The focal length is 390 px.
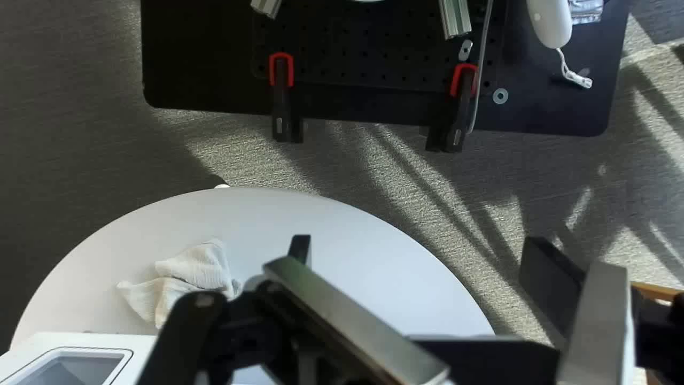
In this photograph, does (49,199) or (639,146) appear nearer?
(639,146)

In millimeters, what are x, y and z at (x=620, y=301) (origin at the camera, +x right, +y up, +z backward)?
(74, -29, -105)

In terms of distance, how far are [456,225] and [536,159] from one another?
359mm

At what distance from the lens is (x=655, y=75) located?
1316 mm

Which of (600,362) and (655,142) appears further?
(655,142)

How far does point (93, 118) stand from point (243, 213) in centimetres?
106.7

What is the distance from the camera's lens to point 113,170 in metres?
1.43

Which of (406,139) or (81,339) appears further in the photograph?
(406,139)

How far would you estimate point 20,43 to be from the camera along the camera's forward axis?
1371mm

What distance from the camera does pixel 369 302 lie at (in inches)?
27.29

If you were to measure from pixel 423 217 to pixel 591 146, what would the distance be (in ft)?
2.05

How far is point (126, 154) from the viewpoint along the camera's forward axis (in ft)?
4.66

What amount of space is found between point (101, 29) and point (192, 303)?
5.256 feet

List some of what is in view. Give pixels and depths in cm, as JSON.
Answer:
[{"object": "cloth", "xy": [195, 272], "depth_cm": 65.4}, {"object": "round table", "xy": [342, 225], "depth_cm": 68.0}]

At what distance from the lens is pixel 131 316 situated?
2.296 feet

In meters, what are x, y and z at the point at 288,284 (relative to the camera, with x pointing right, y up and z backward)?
(-0.016, -0.025, -0.111)

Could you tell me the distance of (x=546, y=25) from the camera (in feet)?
1.41

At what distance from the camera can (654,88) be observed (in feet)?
4.34
